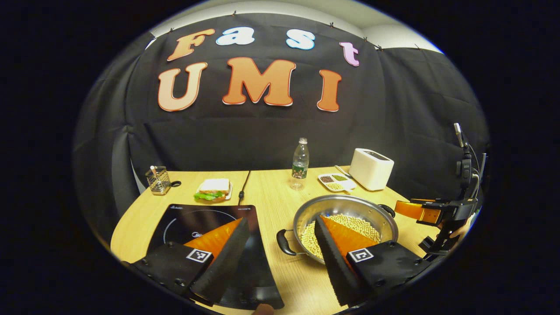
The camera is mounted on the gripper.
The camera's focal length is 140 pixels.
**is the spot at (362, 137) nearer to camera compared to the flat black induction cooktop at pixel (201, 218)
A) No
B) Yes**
A

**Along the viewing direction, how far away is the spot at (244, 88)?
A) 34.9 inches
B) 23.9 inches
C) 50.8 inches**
B

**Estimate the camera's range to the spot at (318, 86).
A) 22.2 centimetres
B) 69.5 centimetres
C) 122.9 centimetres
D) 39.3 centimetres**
B

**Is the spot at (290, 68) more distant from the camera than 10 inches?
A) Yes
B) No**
A

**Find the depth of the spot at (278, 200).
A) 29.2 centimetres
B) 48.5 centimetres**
B

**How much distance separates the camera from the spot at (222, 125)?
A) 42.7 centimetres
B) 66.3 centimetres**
B

